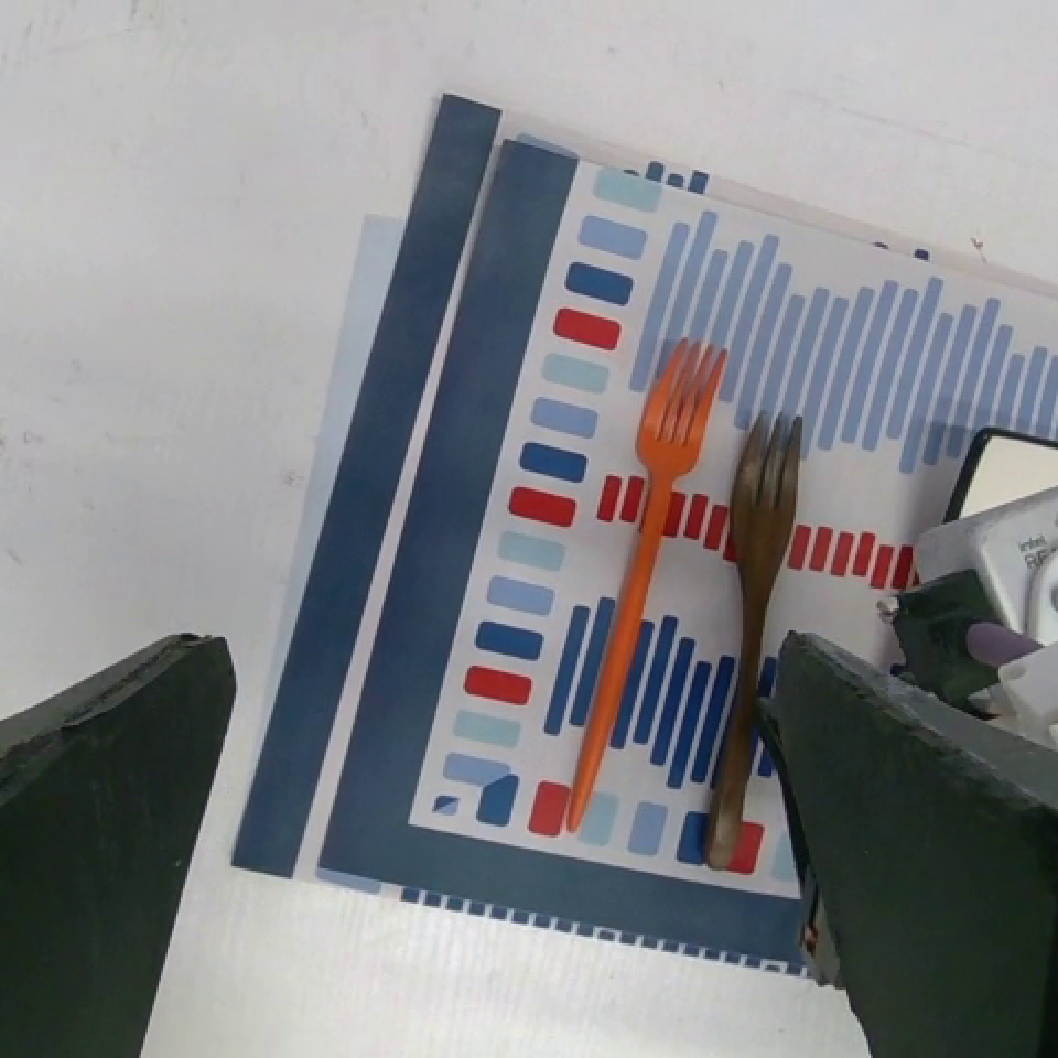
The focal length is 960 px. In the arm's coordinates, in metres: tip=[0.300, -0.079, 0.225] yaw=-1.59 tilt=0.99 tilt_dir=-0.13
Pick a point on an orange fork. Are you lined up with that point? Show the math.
Orange fork: at (640, 578)
Spot straight below the gripper: (420, 648)
Error right in the image ≈ 0.077 m
Error up in the image ≈ 0.024 m
Image right, in the arm's axes = (cos(yaw), sin(yaw)) = (cos(-1.59), sin(-1.59)) = (-0.019, -1.000)
Image up, in the arm's axes = (-sin(yaw), cos(yaw)) = (1.000, -0.019)
Move = error right * image right + error up * image up = 0.077 * (-0.019, -1.000) + 0.024 * (1.000, -0.019) = (0.023, -0.077) m
Goal = tip + move = (0.300, -0.079) + (0.023, -0.077) = (0.323, -0.156) m
Length of the move = sqrt(0.023^2 + (-0.077)^2) = 0.080 m
Lined up (within 0.02 m)? 0.080 >= 0.02, so no
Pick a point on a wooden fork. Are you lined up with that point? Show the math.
Wooden fork: at (752, 594)
Spot straight below the gripper: (420, 648)
Error right in the image ≈ 0.119 m
Error up in the image ≈ 0.019 m
Image right, in the arm's axes = (cos(yaw), sin(yaw)) = (cos(-1.59), sin(-1.59)) = (-0.019, -1.000)
Image up, in the arm's axes = (-sin(yaw), cos(yaw)) = (1.000, -0.019)
Move = error right * image right + error up * image up = 0.119 * (-0.019, -1.000) + 0.019 * (1.000, -0.019) = (0.017, -0.119) m
Goal = tip + move = (0.300, -0.079) + (0.017, -0.119) = (0.317, -0.198) m
Length of the move = sqrt(0.017^2 + (-0.119)^2) = 0.120 m
Lined up (within 0.02 m)? 0.120 >= 0.02, so no
